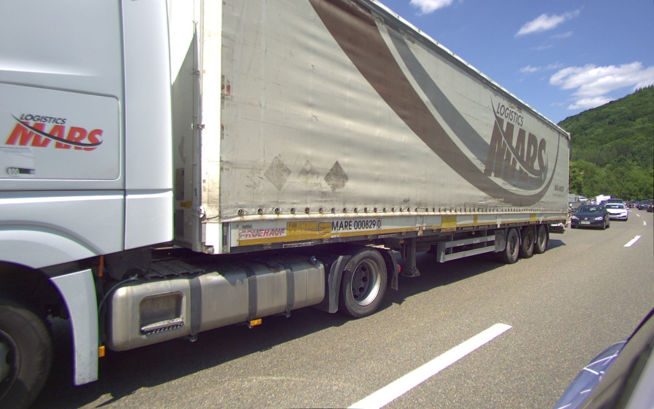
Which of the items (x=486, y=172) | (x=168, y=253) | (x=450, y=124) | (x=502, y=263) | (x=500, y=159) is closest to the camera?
(x=168, y=253)

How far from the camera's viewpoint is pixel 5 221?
82.7 inches

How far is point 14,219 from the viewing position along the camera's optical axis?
213 centimetres

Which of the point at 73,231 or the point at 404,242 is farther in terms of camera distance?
the point at 404,242

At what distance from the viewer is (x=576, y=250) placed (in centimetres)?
1065

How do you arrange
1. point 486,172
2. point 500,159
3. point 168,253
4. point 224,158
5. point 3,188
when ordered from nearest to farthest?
point 3,188
point 224,158
point 168,253
point 486,172
point 500,159

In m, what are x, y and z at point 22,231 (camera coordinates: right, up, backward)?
(-1.91, -0.19, -2.16)

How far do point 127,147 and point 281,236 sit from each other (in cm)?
151

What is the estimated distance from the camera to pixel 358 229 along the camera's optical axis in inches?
167

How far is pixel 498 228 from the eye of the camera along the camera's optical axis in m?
7.77

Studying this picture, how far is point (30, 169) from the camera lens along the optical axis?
2195 mm

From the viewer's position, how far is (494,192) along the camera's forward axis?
7262mm

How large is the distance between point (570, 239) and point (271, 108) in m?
14.8

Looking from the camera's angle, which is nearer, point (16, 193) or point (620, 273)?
point (16, 193)

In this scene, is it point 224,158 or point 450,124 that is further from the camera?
point 450,124

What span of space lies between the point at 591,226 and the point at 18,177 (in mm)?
26604

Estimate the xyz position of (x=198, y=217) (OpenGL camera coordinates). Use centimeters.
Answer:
(-128, -17, -349)

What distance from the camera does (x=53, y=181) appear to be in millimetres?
2274

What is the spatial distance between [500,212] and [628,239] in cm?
1082

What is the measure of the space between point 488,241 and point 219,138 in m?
6.33

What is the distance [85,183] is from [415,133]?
422cm

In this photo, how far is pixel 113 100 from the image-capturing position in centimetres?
253

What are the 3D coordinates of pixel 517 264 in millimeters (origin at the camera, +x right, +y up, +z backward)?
(4602, -1461, -7990)
